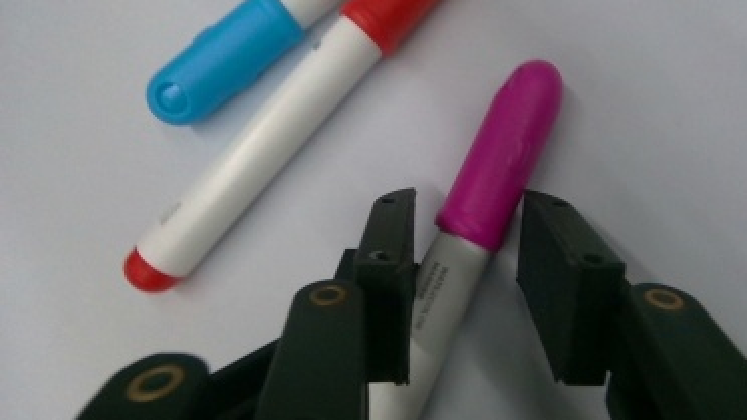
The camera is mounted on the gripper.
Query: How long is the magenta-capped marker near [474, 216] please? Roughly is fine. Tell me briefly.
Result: The real-world length of the magenta-capped marker near [474, 216] comes to approximately 5 centimeters.
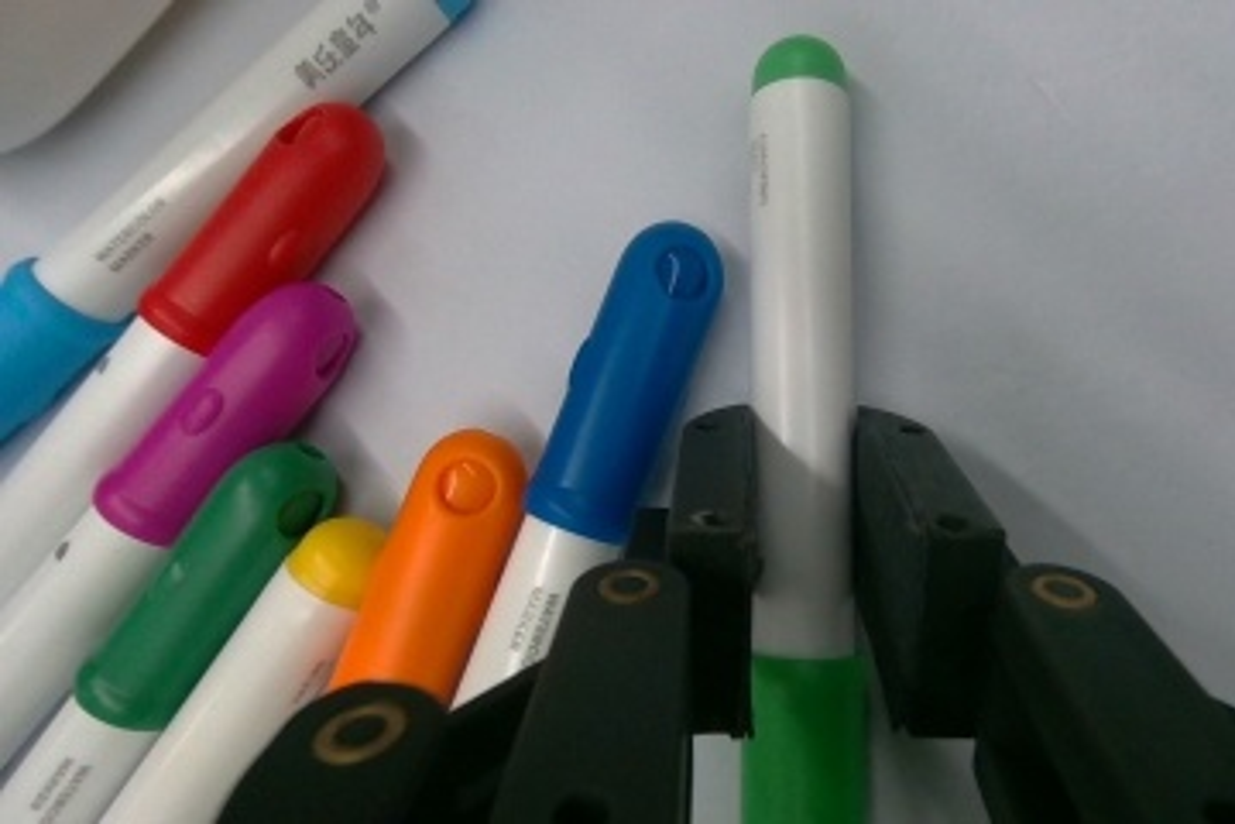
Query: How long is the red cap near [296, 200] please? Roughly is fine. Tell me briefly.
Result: The real-world length of the red cap near [296, 200] comes to approximately 5 centimeters.
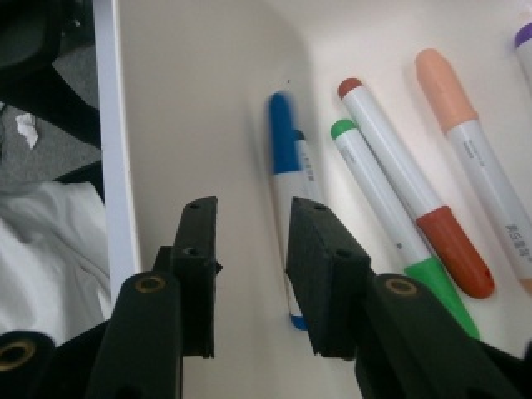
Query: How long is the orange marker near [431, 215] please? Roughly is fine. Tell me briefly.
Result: The real-world length of the orange marker near [431, 215] comes to approximately 13 centimeters.
